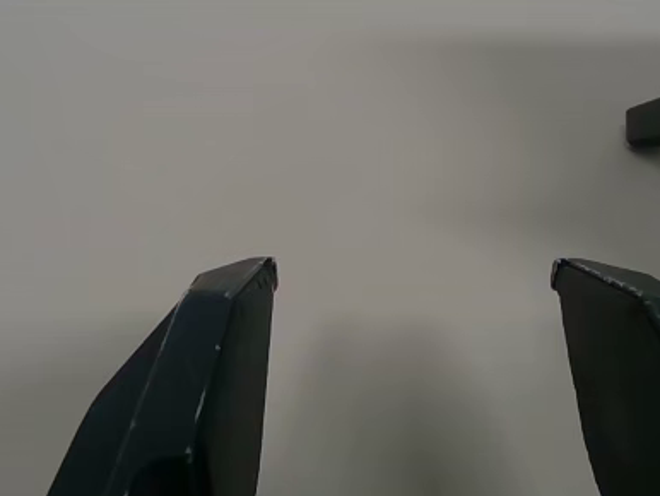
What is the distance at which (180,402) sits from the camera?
0.065 meters

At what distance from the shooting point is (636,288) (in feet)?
0.253

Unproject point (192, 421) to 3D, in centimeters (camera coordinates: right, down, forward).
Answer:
(-1.3, 1.6, 6.4)

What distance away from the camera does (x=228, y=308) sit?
7.5 centimetres

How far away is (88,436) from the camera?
6.5cm

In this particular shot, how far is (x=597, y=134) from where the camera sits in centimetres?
18.9

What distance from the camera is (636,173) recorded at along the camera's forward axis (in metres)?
0.178

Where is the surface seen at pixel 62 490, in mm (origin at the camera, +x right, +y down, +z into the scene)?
(-24, 22, 62)

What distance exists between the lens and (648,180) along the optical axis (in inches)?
6.93

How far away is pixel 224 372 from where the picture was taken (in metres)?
0.070

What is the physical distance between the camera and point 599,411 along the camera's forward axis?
84 mm
